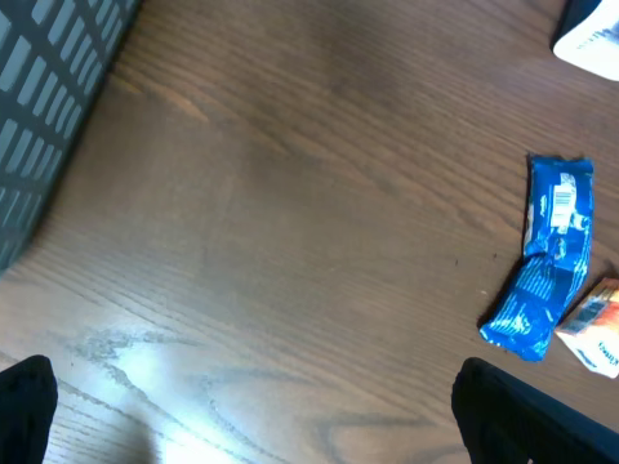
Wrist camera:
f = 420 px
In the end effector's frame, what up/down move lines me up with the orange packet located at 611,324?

down 16 cm

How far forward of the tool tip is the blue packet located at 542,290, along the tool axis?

roughly 24 cm

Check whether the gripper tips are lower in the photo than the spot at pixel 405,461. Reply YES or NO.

NO

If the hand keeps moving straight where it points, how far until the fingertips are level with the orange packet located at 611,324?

roughly 22 cm

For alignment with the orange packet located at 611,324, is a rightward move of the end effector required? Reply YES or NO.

YES

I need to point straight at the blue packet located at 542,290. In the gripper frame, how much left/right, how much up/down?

right 26 cm / down 13 cm

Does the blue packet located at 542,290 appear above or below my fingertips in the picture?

above

